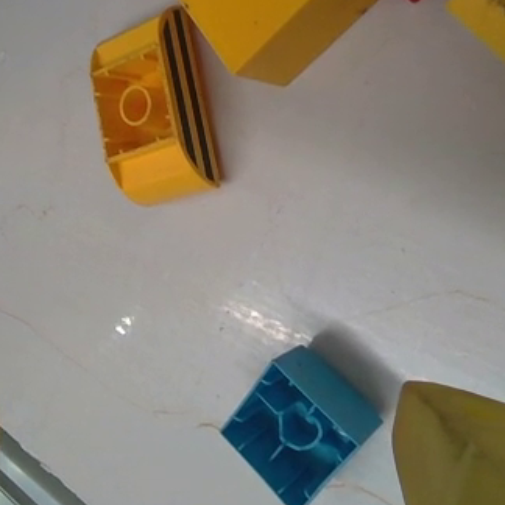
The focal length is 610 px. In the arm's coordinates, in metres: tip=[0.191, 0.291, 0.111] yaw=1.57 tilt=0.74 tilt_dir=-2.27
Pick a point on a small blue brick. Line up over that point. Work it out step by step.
Small blue brick: pixel (303, 421)
Where the gripper would land: (394, 305)
Offset right in the image ≈ -0.024 m
Offset up in the image ≈ -0.036 m
Image right, in the arm's axes = (cos(yaw), sin(yaw)) = (cos(1.57), sin(1.57)) = (0.001, 1.000)
Image up, in the arm's axes = (-sin(yaw), cos(yaw)) = (-1.000, 0.001)
Move = offset right · image right + offset up · image up = -0.024 · (0.001, 1.000) + (-0.036) · (-1.000, 0.001) = (0.036, -0.024) m
New position = tip + move = (0.191, 0.291) + (0.036, -0.024) = (0.227, 0.267) m
Distance to move = √(0.036² + (-0.024)²) = 0.043 m
Lined up already (within 0.02 m)? 0.043 ≥ 0.02, so no
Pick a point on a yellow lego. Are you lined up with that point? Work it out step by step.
Yellow lego: pixel (161, 151)
Where the gripper would land: (394, 305)
Offset right in the image ≈ -0.068 m
Offset up in the image ≈ 0.045 m
Image right, in the arm's axes = (cos(yaw), sin(yaw)) = (cos(1.57), sin(1.57)) = (0.001, 1.000)
Image up, in the arm's axes = (-sin(yaw), cos(yaw)) = (-1.000, 0.001)
Move = offset right · image right + offset up · image up = -0.068 · (0.001, 1.000) + 0.045 · (-1.000, 0.001) = (-0.045, -0.068) m
New position = tip + move = (0.191, 0.291) + (-0.045, -0.068) = (0.146, 0.223) m
Distance to move = √((-0.045)² + (-0.068)²) = 0.082 m
Lined up (within 0.02 m)? 0.082 ≥ 0.02, so no
